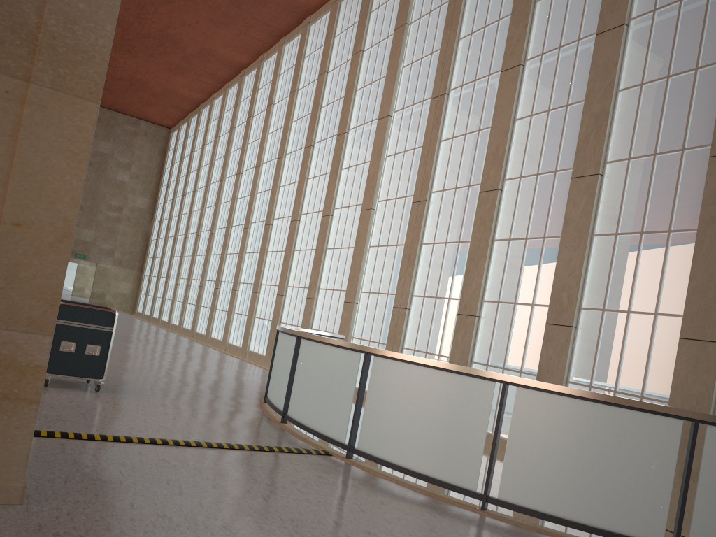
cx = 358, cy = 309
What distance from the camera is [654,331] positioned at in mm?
12278

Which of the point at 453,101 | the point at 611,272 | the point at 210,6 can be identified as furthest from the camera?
the point at 210,6

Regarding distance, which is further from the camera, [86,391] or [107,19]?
[86,391]

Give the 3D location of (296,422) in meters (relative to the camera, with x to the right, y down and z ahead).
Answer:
(-1.08, 2.01, 10.93)

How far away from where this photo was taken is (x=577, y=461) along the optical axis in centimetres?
744

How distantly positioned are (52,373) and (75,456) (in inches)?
179

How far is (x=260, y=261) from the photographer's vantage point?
3144 centimetres

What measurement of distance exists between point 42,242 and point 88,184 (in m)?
54.8

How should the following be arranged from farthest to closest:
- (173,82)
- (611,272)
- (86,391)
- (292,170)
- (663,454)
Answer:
(173,82) > (292,170) > (611,272) > (86,391) > (663,454)

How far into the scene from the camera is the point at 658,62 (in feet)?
43.7

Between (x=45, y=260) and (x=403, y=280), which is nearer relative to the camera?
(x=45, y=260)

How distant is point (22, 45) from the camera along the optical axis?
513 cm

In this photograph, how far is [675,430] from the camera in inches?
281

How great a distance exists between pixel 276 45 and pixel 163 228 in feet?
76.1

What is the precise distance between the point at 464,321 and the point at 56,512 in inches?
515

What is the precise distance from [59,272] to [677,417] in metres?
6.69

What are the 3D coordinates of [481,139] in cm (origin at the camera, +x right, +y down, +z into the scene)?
(360, -495, 1805)

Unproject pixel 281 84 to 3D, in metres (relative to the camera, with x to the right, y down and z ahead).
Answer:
(-4.19, -12.32, 33.90)

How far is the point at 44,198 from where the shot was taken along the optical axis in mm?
5251

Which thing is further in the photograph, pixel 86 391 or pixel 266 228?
pixel 266 228

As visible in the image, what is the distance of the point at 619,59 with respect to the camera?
14.1 meters

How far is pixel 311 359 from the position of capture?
35.8ft

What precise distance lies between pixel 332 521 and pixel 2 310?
145 inches
